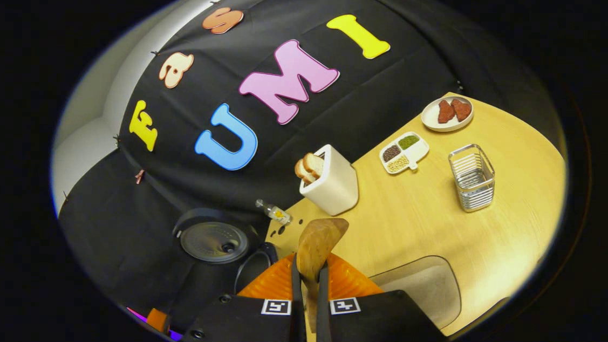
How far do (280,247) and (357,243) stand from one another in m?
0.372

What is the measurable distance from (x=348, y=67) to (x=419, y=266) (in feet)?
2.547

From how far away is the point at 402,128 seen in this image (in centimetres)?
58.8

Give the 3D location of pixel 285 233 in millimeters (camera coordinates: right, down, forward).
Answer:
(-80, 301, 695)

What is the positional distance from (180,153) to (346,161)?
0.848 m

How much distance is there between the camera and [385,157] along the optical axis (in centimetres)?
54.3

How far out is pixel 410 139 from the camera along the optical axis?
492 millimetres

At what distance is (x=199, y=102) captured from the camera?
0.653m

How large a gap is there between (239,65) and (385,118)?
69.8 centimetres

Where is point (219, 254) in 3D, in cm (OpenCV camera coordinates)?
(-29.2, 32.2, 47.9)

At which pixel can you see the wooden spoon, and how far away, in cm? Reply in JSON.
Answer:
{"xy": [318, 243], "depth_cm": 10.5}

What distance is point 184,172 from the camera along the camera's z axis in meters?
0.797

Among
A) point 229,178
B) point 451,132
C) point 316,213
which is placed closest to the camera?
point 451,132

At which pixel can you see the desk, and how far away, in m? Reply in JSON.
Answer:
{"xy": [420, 221], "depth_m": 0.299}

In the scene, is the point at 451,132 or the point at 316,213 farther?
the point at 316,213

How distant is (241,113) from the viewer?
68.9 cm

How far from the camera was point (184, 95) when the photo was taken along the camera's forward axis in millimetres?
628

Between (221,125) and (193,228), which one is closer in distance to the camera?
(193,228)

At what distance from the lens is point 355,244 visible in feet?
1.300
